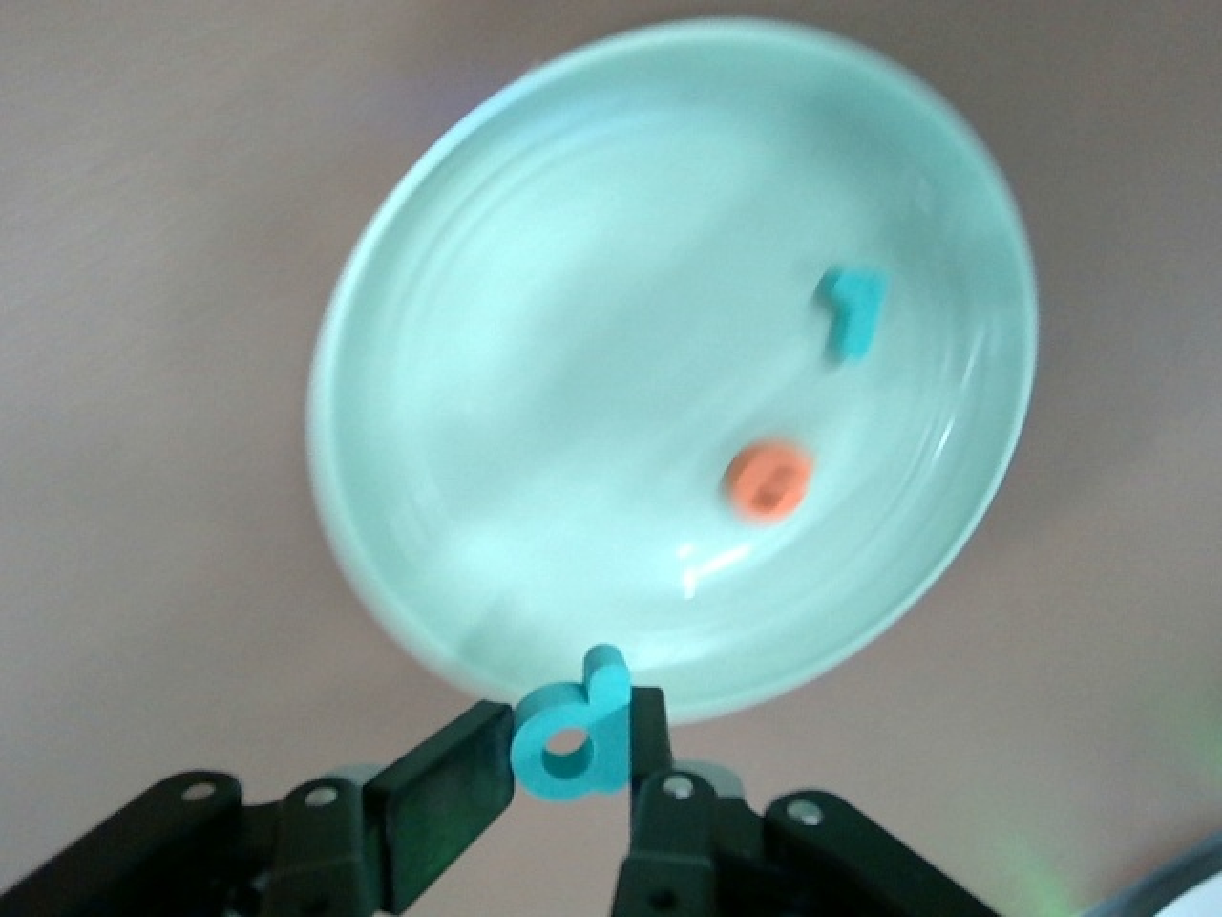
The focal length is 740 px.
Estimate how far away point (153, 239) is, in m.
0.177
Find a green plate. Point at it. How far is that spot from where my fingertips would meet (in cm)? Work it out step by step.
Where the fingertips would meet: pixel (567, 730), depth ≈ 16.4 cm
Green plate: pixel (573, 287), depth ≈ 19.4 cm
Ahead = object depth − fingertip depth = 19.4 − 16.4 = 3.0 cm
Right of the fingertips ≈ 0.0 cm
Down from the fingertips ≈ -10.5 cm
Distance = √(ahead² + right² + down²) = √(3.0² + 0.0² + (-10.5)²) = 10.9 cm
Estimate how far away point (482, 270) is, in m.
0.187
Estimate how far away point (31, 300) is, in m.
0.178
